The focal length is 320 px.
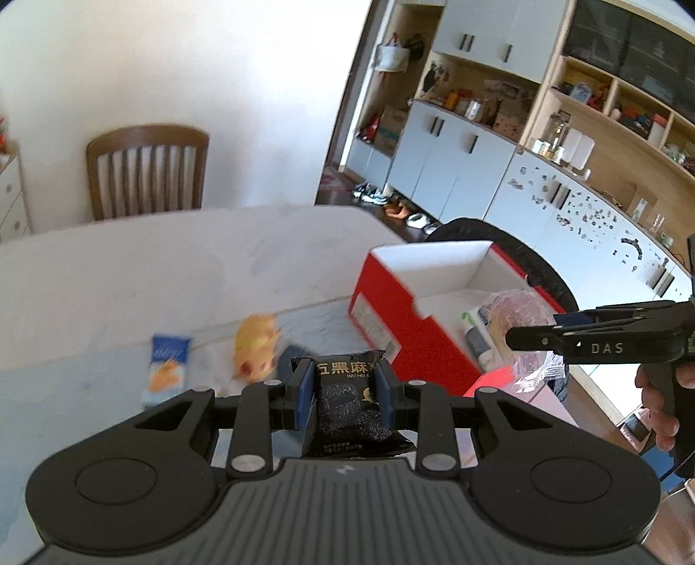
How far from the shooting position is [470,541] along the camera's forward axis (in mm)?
37

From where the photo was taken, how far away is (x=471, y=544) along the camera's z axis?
3.6 centimetres

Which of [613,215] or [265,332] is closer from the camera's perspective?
[265,332]

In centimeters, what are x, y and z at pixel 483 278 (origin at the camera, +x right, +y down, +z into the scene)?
(26.2, -2.1, 57.4)

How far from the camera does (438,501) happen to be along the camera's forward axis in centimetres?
4.7

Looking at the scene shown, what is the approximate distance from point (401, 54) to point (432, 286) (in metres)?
2.943

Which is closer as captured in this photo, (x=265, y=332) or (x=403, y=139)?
(x=265, y=332)

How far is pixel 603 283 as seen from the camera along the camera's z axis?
1.451m

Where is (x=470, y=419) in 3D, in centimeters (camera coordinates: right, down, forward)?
(3.9, 4.0, 8.9)

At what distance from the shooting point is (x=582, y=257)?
154.0 centimetres

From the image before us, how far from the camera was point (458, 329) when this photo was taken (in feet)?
1.658

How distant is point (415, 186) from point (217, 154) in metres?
1.817

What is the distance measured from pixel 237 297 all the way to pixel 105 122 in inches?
37.12

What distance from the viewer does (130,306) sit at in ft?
1.195

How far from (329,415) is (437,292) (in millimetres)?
467

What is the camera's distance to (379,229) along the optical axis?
71.3 centimetres

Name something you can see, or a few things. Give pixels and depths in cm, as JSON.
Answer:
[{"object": "glossy black crinkled snack packet", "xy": [347, 402], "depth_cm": 13.4}, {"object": "pale desk", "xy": [173, 261], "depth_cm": 45.3}]

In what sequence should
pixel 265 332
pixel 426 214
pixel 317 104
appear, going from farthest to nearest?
pixel 426 214
pixel 317 104
pixel 265 332
